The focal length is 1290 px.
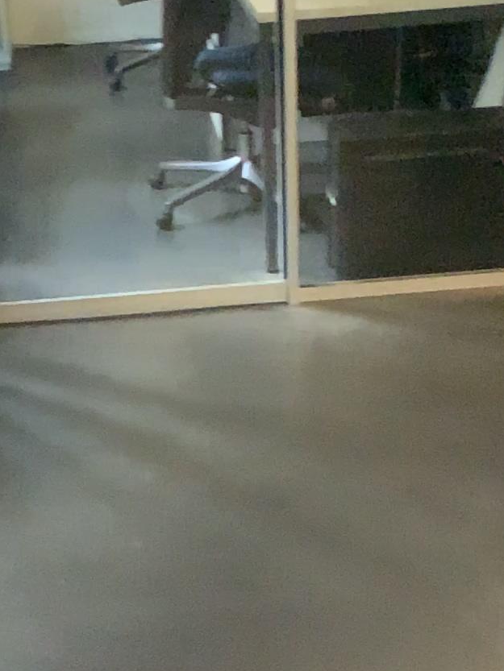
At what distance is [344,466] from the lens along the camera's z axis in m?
2.72

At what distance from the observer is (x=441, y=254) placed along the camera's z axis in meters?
3.55

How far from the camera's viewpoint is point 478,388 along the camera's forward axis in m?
3.01

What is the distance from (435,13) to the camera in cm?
356

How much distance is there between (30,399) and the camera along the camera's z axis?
303 centimetres

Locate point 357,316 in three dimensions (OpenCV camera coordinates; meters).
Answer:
(0.28, -0.05, 3.40)

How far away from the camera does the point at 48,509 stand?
2.61 metres

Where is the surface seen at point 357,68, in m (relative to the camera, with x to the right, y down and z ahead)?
(0.34, -0.86, 4.20)

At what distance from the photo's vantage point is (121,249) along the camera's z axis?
3.89 m

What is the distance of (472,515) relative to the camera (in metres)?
2.55

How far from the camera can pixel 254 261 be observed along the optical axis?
374 cm
